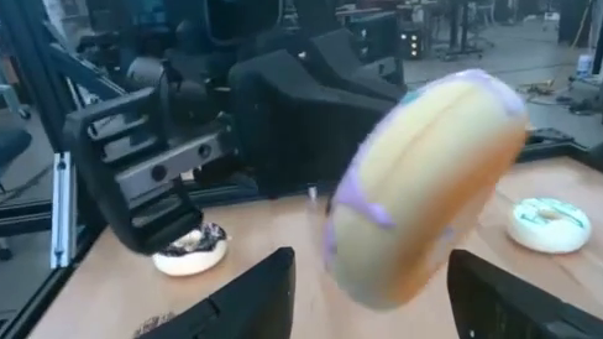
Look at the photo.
Estimate the distance from the camera to the donut near column 429, row 182.
1. 26 cm
2. 9 cm
3. 16 cm

2

how much to nudge the hand left or right for the donut near column 429, row 182
Round it.

right 1 cm

